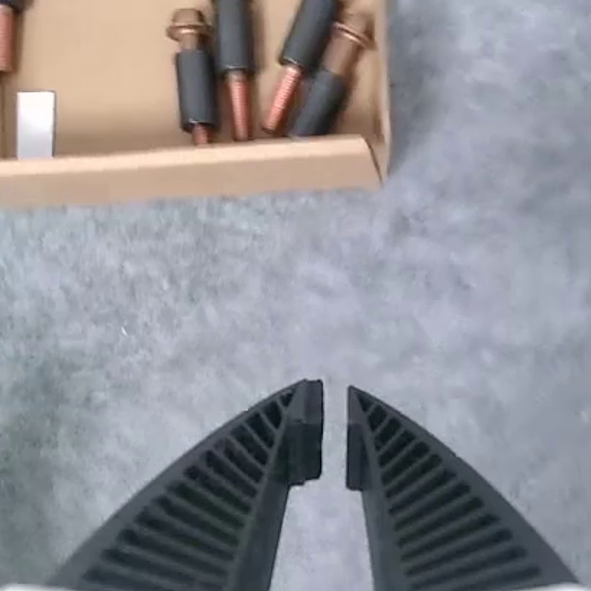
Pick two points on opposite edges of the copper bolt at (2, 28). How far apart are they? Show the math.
Real size ≈ 3.2 cm
Edge pixels: (2, 2), (2, 72)
Apparent size = 72 - 2 = 70 px
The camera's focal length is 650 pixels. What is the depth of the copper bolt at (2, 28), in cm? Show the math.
Depth = focal length × real size / apparent size = 650 × 3.2 / 70 = 29.7 cm
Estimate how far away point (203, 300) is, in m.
0.30
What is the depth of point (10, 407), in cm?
30.9
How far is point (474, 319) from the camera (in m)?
0.30
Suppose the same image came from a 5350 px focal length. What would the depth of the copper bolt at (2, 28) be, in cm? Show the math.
Depth = focal length × real size / apparent size = 5350 × 3.2 / 70 = 244.6 cm
